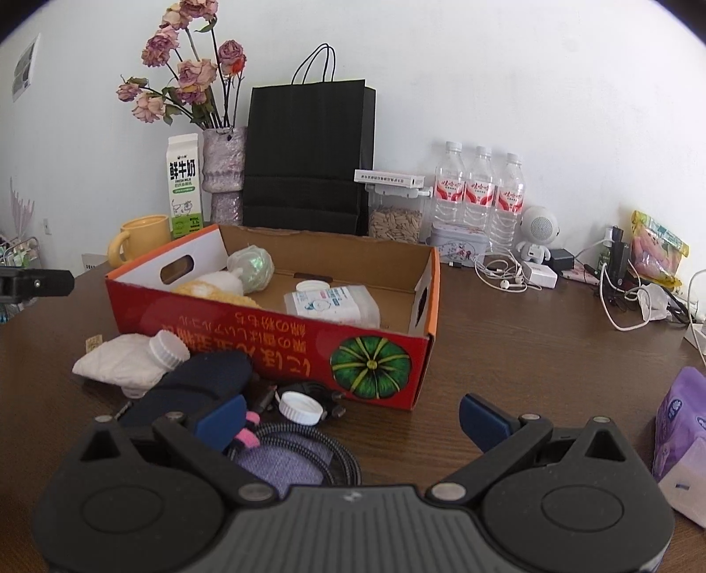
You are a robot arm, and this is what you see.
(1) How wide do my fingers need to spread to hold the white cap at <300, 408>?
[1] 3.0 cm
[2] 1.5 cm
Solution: 1
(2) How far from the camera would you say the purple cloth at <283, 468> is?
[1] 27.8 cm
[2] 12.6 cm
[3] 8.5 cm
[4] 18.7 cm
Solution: 4
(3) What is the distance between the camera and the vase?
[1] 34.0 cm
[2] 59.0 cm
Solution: 2
